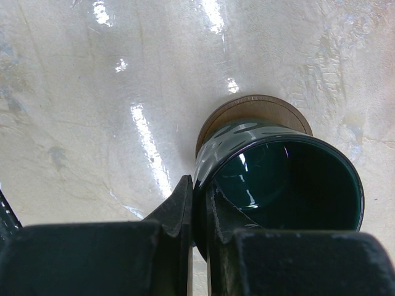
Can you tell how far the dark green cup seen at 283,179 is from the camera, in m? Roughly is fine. 0.21 m
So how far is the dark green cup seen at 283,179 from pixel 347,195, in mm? 75 mm
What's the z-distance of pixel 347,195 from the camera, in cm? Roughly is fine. 13 cm
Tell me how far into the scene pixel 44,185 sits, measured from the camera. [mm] 238 mm
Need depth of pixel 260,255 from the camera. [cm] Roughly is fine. 3 cm
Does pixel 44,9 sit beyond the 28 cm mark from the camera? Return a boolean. False
